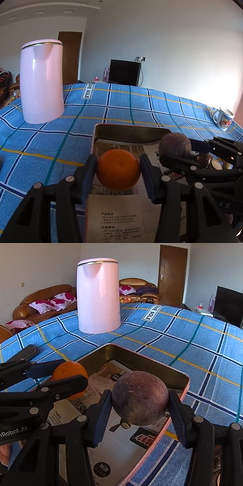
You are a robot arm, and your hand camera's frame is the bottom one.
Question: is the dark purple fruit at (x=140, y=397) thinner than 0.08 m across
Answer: yes

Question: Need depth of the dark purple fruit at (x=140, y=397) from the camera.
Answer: 0.095 m

